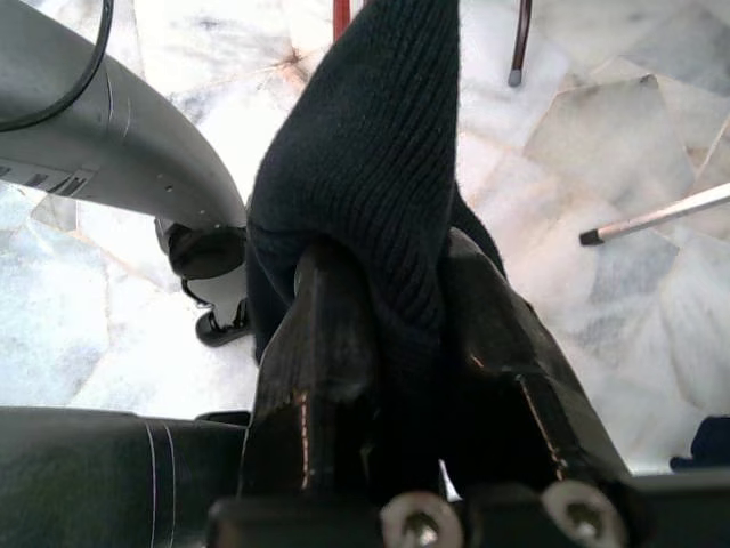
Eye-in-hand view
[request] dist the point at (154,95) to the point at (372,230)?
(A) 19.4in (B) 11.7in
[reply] (B) 11.7in
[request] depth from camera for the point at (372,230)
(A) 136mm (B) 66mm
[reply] (B) 66mm
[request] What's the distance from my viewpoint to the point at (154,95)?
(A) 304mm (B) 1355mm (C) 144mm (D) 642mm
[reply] (A) 304mm
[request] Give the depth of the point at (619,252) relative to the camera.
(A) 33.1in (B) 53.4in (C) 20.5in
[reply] (A) 33.1in
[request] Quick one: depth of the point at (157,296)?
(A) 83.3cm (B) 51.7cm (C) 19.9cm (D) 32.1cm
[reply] (A) 83.3cm
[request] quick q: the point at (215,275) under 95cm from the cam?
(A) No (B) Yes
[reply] (B) Yes
